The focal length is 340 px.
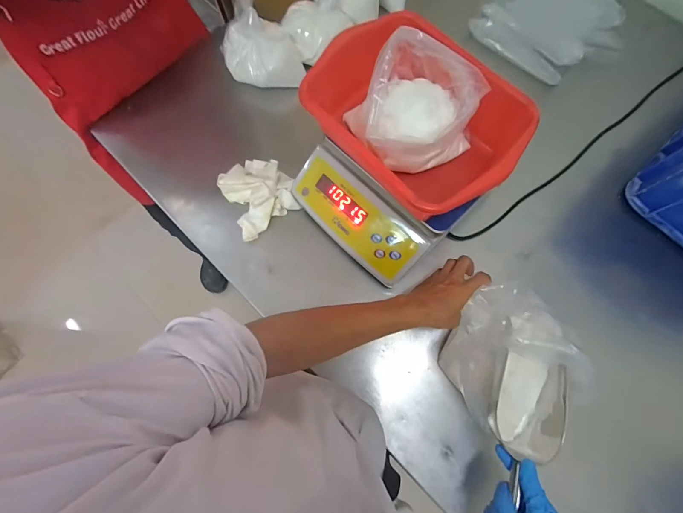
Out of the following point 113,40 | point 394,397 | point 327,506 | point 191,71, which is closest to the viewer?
point 327,506

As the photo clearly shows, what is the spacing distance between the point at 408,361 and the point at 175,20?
0.820m

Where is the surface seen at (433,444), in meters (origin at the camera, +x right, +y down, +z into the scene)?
(0.142, 0.288, 0.516)

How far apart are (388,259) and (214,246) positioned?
1.051ft

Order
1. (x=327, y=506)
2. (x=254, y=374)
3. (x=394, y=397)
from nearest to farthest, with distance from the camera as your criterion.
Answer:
(x=327, y=506)
(x=254, y=374)
(x=394, y=397)

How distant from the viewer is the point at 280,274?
23.68 inches

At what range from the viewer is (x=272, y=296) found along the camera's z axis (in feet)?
1.945

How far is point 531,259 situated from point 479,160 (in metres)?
0.214

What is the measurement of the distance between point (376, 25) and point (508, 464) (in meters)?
0.626

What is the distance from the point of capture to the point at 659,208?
58.1 centimetres

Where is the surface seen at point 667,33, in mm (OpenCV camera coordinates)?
(698, -478, 720)

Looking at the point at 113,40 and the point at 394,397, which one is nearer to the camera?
the point at 394,397

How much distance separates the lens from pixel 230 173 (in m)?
0.636

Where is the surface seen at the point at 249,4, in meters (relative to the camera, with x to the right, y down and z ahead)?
(-0.169, -0.463, 0.619)

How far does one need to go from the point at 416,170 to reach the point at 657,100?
23.01 inches

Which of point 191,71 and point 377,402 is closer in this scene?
point 377,402

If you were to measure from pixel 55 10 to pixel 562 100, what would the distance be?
94.4 cm

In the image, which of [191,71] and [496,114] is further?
[191,71]

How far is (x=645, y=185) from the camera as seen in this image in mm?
602

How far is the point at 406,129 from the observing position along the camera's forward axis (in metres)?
0.458

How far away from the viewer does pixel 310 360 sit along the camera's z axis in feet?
1.264

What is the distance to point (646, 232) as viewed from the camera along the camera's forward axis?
63.9 cm

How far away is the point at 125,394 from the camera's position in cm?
19.1
